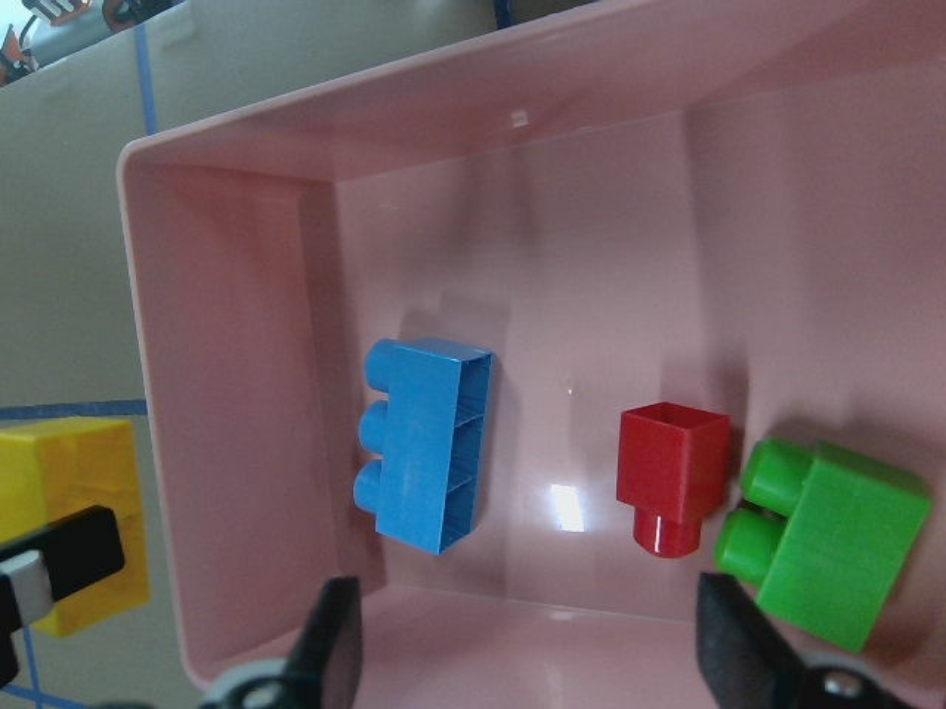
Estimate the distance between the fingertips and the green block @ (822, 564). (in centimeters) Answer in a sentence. Measured from the fingertips, the green block @ (822, 564) is 14.2cm away.
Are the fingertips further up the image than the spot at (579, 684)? Yes.
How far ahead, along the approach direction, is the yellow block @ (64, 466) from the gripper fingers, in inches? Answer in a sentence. For the fingertips to be even with the yellow block @ (64, 466), the arm must advance 3.5in.
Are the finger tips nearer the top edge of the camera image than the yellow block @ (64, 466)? No.
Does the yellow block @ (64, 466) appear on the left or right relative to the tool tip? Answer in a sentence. Horizontally, the yellow block @ (64, 466) is offset from the gripper to the left.
